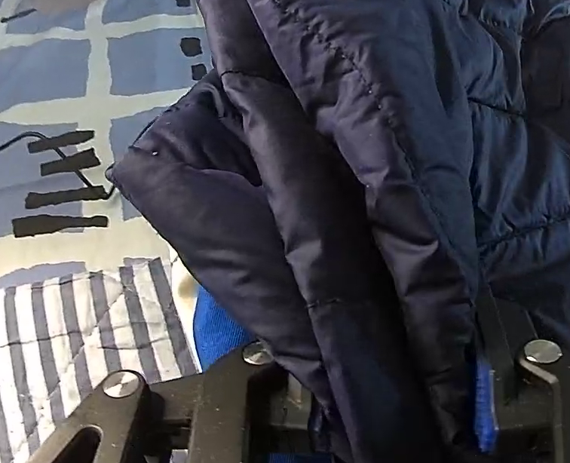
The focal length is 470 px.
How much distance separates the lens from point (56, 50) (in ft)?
1.549

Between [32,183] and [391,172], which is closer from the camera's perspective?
[391,172]

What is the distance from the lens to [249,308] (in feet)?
0.268

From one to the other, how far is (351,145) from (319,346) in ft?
0.118

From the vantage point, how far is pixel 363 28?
0.279 ft

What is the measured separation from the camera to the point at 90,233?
1.087ft

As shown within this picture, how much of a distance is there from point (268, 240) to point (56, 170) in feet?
1.152

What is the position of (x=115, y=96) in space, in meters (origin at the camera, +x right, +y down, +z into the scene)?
(-0.180, -0.128, 0.439)

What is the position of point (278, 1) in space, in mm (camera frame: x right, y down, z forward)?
(-3, -47, 88)

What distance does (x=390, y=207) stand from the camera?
78 millimetres

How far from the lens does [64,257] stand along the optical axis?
0.315 m

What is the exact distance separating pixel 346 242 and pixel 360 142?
18 millimetres

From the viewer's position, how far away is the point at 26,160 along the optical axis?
37.2cm

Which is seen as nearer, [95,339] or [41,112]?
[95,339]

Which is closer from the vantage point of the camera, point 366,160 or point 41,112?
point 366,160

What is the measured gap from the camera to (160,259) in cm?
31.6

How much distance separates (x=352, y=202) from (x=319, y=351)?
0.091ft

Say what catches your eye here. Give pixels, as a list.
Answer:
- navy puffer jacket (471, 152)
